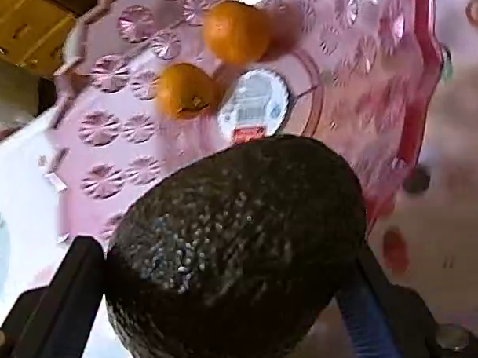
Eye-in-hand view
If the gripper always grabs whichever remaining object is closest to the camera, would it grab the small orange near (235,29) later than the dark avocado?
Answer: Yes
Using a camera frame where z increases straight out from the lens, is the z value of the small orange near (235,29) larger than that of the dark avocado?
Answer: Yes
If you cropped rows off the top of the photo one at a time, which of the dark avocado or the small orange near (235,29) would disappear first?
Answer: The small orange
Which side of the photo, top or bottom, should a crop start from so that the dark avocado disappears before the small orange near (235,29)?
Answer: Bottom
